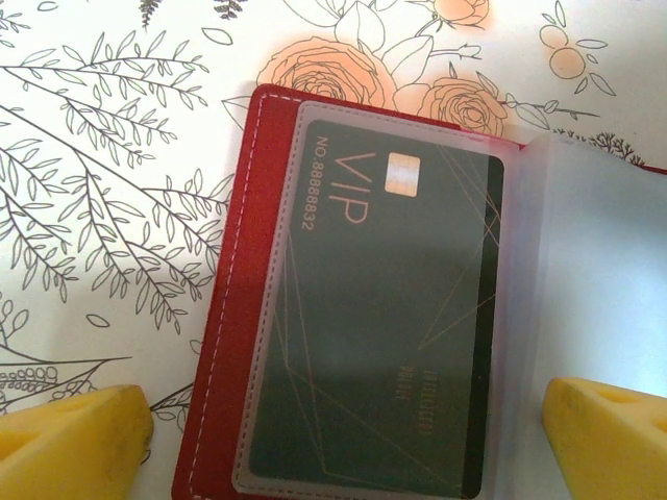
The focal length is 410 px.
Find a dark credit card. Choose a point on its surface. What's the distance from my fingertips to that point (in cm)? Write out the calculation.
Where the fingertips would meet: pixel (344, 399), depth ≈ 9.4 cm
Dark credit card: pixel (373, 393), depth ≈ 9.4 cm
Forward = object depth − fingertip depth = 9.4 − 9.4 = 0.0 cm
Right of the fingertips ≈ 0.7 cm
Down from the fingertips ≈ -0.1 cm
Total distance = √(forward² + right² + down²) = √(0.0² + 0.7² + (-0.1)²) = 0.7 cm
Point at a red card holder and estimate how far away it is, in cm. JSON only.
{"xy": [204, 469], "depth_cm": 8.7}
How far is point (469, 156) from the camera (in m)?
0.109
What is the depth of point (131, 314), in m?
0.099
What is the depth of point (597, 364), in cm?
10.1
